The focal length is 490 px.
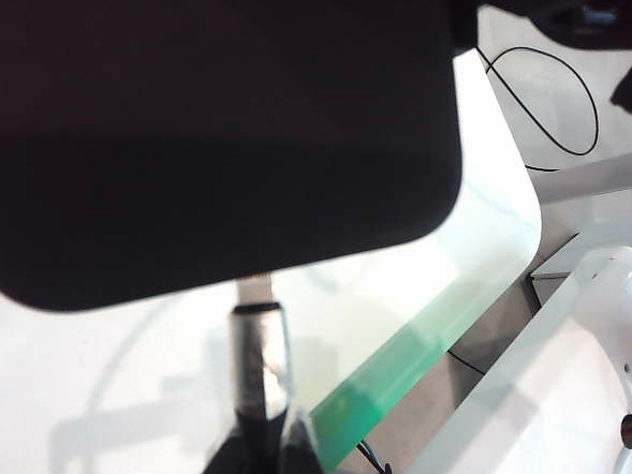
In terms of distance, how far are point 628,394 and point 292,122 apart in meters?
0.314

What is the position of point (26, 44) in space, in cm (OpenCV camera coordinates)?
(-3.9, -2.6, 6.6)

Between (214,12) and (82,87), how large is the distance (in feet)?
0.071

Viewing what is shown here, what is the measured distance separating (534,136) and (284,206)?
163.8 centimetres

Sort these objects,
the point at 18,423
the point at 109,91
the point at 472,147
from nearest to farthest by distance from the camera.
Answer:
the point at 109,91 → the point at 18,423 → the point at 472,147

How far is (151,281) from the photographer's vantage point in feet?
0.243

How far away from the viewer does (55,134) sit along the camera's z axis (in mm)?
67

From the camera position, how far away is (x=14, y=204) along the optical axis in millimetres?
65

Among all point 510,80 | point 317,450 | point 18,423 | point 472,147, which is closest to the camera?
point 18,423

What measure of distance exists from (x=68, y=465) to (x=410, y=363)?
19.3 cm

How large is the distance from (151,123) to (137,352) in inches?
6.85

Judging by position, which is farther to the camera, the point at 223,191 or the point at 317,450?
the point at 317,450

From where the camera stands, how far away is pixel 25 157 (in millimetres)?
65

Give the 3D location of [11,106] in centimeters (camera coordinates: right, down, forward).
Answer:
(-4.0, -1.7, 6.4)

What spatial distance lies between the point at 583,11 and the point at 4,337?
216 mm

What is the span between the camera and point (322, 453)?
26.3cm

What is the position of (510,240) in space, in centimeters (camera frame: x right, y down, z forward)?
(15.1, 0.3, 37.9)

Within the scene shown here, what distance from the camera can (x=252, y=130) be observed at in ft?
0.243

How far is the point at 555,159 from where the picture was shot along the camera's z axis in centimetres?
157.7

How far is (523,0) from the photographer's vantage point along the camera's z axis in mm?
79

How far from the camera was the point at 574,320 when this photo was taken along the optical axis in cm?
29.2

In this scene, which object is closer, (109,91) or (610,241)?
(109,91)

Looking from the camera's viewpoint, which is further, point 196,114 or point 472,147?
point 472,147
